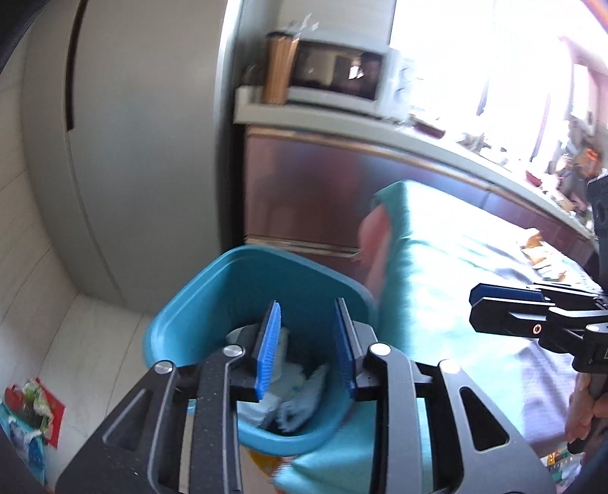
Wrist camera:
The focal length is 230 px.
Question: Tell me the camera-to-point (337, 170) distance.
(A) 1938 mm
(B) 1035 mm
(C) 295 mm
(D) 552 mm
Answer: D

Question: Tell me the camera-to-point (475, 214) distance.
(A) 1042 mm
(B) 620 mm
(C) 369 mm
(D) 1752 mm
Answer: C

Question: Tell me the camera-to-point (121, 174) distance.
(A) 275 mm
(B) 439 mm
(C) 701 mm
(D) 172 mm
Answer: B

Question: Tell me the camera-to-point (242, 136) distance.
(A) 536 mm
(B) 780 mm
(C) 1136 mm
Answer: A

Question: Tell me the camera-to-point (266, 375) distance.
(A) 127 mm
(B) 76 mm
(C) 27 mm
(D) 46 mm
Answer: B

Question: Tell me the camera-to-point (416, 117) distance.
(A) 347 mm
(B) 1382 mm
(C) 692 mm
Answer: C

